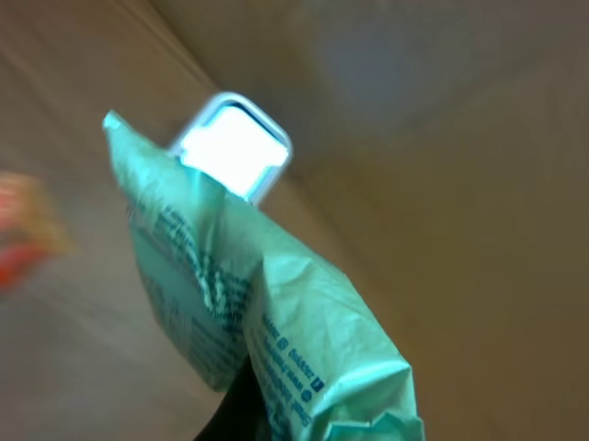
**Question:** hey which is further back, the bright white rectangle located at <231, 140> or the spot at <504, 284>
**Answer:** The spot at <504, 284> lies farther out.

**Question:** Which lies at a shorter distance from the camera: the green packet located at <265, 320> or the spot at <241, 163>?
**Answer:** Going with the green packet located at <265, 320>.

**Question:** What's the depth to the spot at <102, 245>? (Unit: cm)
**Answer:** Around 36 centimeters.

**Question:** The spot at <268, 418> is it farther from camera than the spot at <179, 151>? Reply YES or NO.
**Answer:** NO

**Question:** Estimate how far from the lens the spot at <485, 336> is. (Unit: cm)
**Answer:** Roughly 52 centimeters from the viewpoint.

**Question:** Is the spot at <209, 81> at less than 76 centimeters from the camera? Reply YES or NO.
**Answer:** YES

**Question:** Measure the green packet located at <265, 320> to the spot at <504, 284>, straight line. (Unit: cm)
**Answer:** Roughly 45 centimeters in a straight line.

